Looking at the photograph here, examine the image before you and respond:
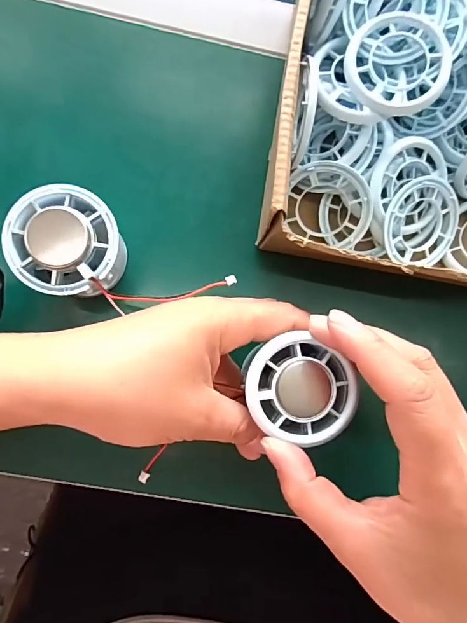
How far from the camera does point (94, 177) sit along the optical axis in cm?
25.8

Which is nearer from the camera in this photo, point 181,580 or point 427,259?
point 427,259

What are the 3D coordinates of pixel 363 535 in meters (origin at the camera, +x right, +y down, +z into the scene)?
(0.056, 0.096, 0.175)

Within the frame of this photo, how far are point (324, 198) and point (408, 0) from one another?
12.0 cm

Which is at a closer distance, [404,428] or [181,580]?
[404,428]

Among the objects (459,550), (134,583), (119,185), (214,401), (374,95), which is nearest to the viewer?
(459,550)

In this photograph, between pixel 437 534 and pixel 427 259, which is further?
pixel 427 259

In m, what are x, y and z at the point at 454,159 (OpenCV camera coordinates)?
(0.140, -0.096, 0.257)

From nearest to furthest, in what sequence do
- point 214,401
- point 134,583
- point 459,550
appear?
point 459,550
point 214,401
point 134,583

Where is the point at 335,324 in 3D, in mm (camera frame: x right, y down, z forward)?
(44, 6, 176)

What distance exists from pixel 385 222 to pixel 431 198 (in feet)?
0.131

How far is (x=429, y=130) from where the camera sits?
25.1cm

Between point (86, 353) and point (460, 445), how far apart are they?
15.6 centimetres

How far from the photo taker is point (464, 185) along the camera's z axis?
0.266 metres

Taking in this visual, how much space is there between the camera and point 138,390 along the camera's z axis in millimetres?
174

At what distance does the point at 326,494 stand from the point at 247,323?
0.086m

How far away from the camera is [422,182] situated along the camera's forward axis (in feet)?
0.803

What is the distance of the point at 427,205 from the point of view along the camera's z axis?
263 millimetres

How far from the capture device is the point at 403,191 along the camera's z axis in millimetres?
243

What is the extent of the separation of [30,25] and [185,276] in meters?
0.196

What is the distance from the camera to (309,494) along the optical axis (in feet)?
0.610

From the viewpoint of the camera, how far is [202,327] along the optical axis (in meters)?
0.190
